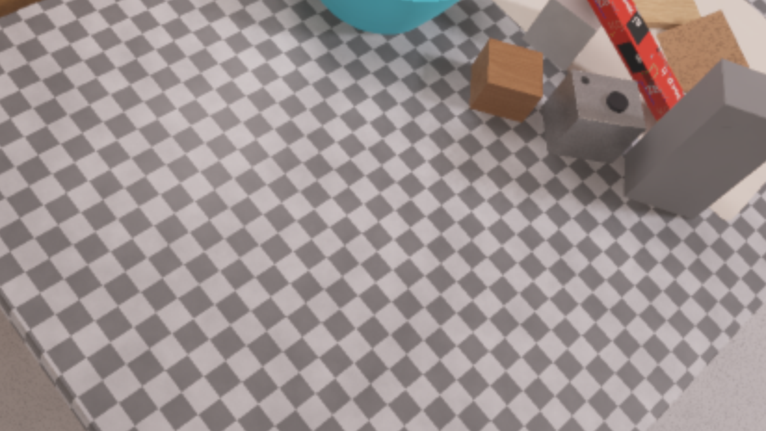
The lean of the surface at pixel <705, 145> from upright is 0 degrees.
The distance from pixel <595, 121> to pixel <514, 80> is 0.10 m.
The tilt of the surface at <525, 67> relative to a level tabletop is 0 degrees.
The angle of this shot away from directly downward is 33 degrees.
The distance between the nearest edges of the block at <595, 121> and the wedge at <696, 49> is 0.13 m.
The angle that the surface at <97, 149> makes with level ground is 0 degrees.
